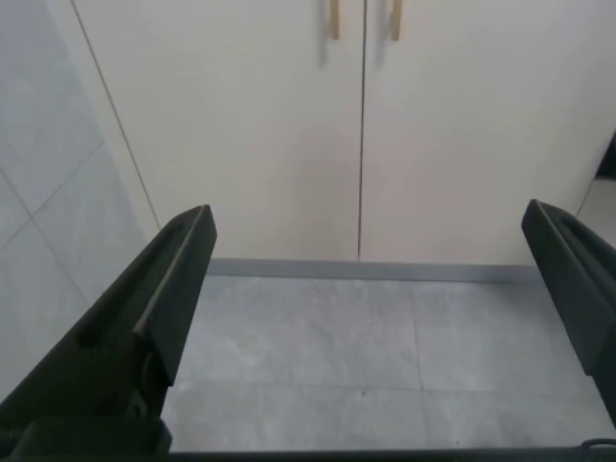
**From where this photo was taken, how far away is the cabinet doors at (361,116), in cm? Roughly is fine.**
approx. 69 cm

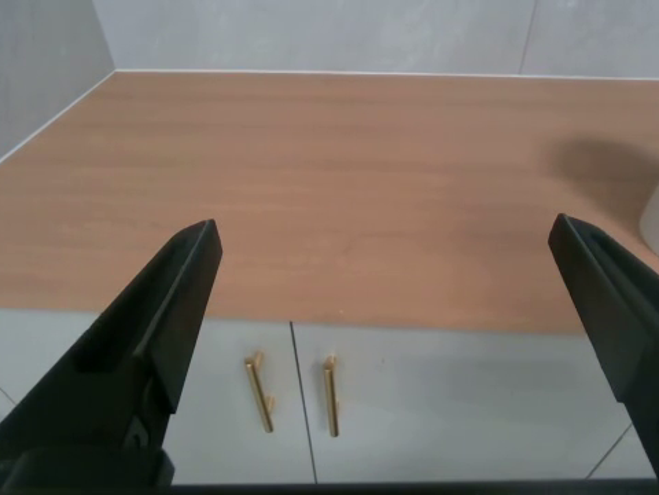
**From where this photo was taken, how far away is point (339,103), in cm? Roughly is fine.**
approx. 77 cm

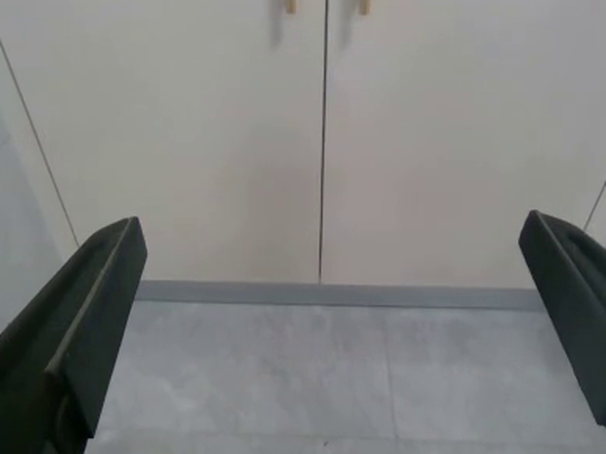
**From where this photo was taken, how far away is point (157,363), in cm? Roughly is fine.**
approx. 93 cm

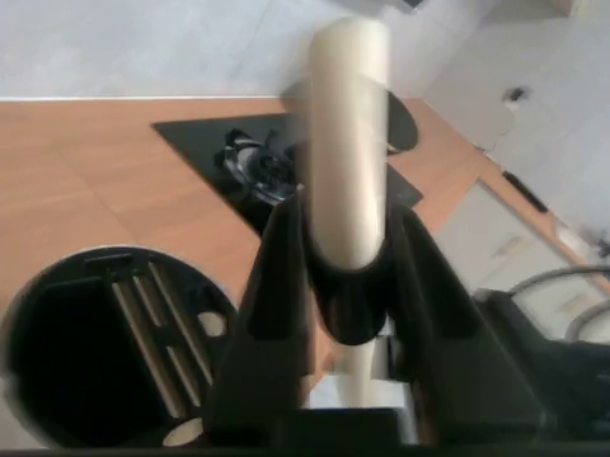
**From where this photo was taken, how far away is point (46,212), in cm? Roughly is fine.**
approx. 51 cm

